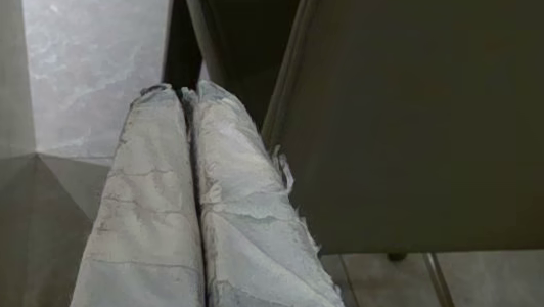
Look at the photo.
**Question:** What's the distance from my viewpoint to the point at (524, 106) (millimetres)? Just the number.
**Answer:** 351

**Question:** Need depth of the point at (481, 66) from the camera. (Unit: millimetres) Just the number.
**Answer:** 326

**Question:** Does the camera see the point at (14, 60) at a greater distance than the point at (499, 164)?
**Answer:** Yes

